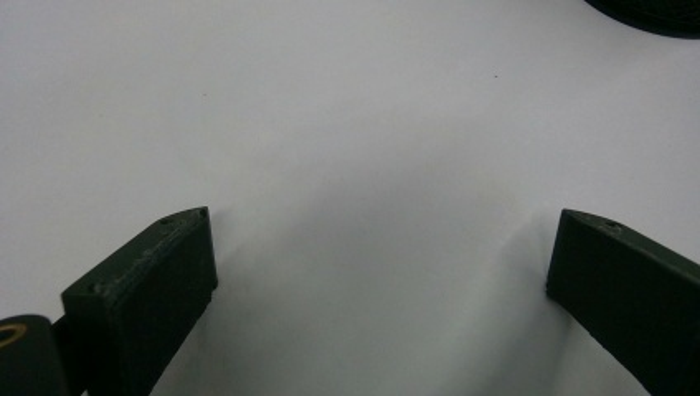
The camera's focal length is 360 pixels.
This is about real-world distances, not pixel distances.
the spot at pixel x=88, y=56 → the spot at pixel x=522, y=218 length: 0.172 meters
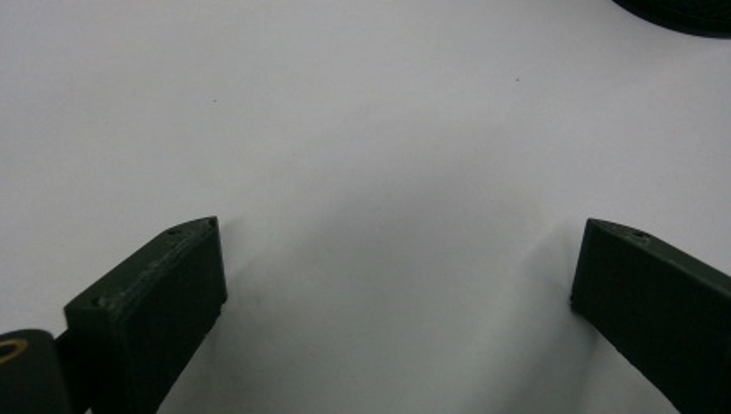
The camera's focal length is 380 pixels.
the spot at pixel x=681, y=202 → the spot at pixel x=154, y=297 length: 0.142 meters
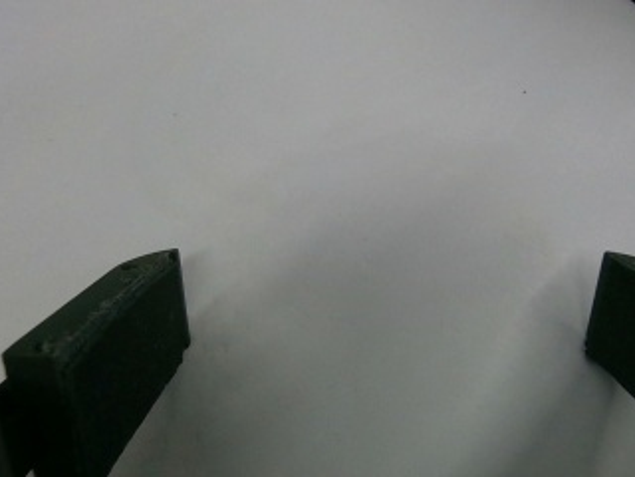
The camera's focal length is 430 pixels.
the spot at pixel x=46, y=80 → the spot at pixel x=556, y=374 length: 0.173 meters
